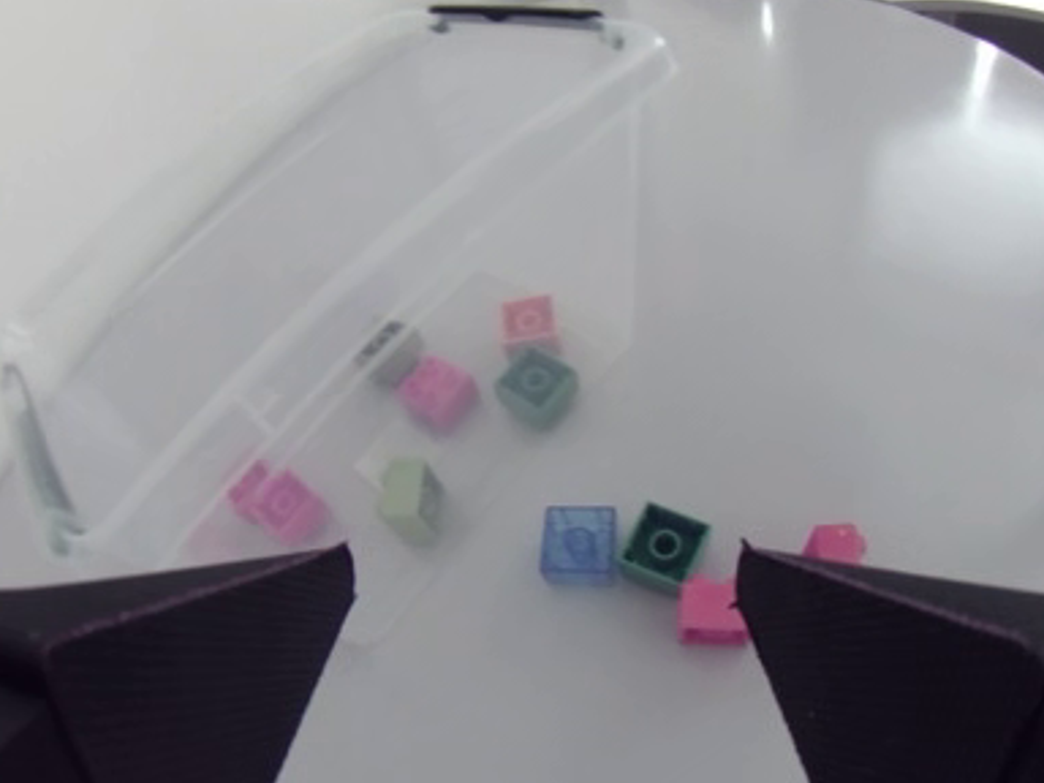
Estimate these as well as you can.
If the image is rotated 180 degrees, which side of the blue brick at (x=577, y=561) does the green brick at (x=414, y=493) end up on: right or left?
Right.

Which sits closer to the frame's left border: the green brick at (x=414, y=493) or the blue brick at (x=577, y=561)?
The green brick.

